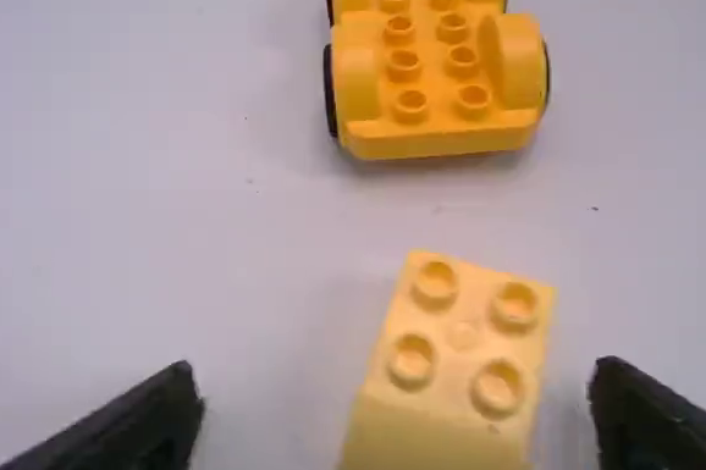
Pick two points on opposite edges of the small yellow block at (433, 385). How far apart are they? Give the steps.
True size: about 2.8 cm
Edges: (368, 370), (535, 411)
Apparent size = sqrt((535 - 368)^2 + (411 - 370)^2) = 172 px
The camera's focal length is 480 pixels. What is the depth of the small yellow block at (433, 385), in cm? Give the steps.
Distance = focal length * true size / apparent size = 480 * 2.8 / 172 = 7.8 cm
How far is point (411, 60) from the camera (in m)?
0.132
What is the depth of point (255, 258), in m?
0.126
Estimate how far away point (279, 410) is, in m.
0.105
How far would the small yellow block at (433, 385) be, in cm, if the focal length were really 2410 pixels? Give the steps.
Distance = focal length * true size / apparent size = 2410 * 2.8 / 172 = 39.2 cm
